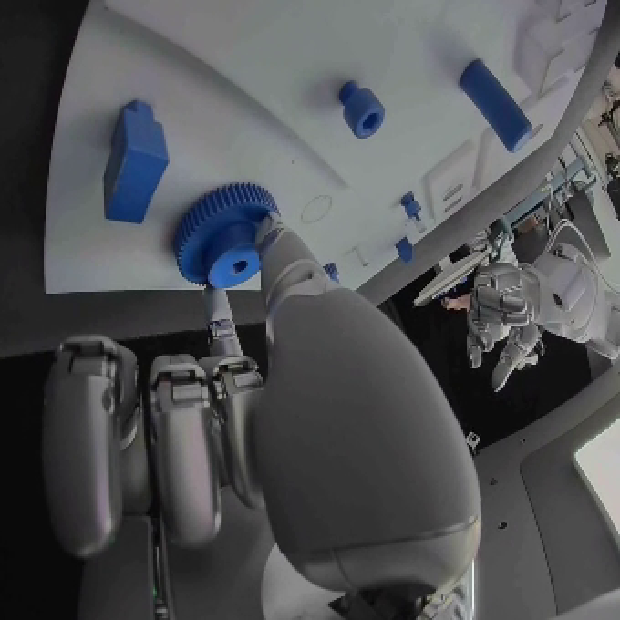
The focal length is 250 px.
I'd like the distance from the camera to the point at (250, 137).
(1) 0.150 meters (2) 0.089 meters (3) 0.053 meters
2
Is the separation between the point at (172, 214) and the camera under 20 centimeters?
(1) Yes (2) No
1
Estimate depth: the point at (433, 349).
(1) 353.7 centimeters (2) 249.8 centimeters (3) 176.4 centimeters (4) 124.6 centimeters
2
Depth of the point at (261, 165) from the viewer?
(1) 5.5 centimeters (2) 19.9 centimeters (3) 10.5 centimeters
3
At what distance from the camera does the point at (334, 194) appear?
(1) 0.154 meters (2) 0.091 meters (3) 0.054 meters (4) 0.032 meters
1
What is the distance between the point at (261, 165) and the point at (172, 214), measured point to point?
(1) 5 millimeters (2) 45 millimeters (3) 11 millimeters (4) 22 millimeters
2
